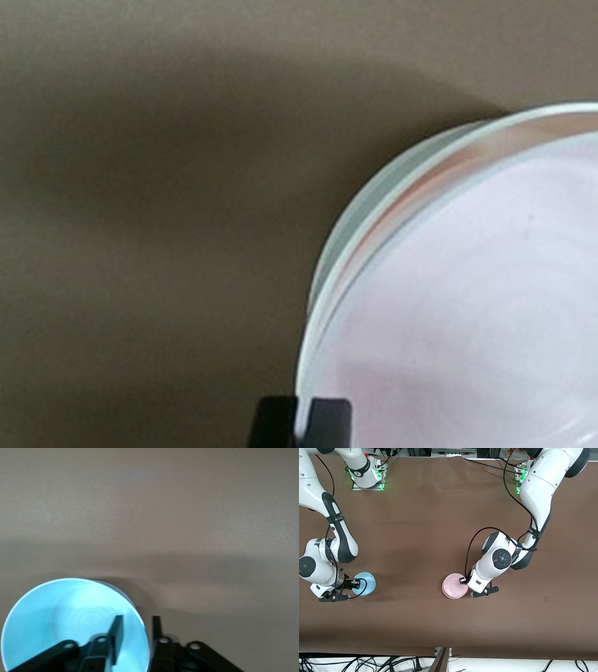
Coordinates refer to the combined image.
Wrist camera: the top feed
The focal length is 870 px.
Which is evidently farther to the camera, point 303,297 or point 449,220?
point 303,297

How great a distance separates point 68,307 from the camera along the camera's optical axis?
0.685ft

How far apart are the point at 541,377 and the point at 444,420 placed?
2.6 centimetres

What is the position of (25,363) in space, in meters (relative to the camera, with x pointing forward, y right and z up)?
(0.211, -0.063, -0.032)

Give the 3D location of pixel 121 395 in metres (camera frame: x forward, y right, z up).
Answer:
(0.217, -0.042, -0.040)

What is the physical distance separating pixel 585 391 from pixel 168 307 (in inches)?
4.09

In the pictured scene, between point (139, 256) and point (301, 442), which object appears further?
point (139, 256)

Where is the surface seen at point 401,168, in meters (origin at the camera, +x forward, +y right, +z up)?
(0.199, 0.024, 0.013)

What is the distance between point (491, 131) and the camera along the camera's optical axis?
191 millimetres

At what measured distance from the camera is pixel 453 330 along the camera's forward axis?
20.8 centimetres

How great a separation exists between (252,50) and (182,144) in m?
0.03

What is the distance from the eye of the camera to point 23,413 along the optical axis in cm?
21.4

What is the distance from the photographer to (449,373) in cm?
21.2

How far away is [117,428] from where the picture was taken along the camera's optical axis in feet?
0.72

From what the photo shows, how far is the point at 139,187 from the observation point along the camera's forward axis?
203 mm

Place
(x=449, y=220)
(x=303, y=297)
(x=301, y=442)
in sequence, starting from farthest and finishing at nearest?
(x=303, y=297) > (x=449, y=220) > (x=301, y=442)

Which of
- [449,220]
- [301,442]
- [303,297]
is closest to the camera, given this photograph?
[301,442]

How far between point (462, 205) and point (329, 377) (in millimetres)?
49

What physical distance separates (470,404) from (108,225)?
9.7 cm

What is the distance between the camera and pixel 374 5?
0.660 feet

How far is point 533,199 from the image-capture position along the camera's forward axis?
0.653 ft

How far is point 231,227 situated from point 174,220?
0.045 feet

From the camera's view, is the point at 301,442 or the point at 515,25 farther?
the point at 515,25
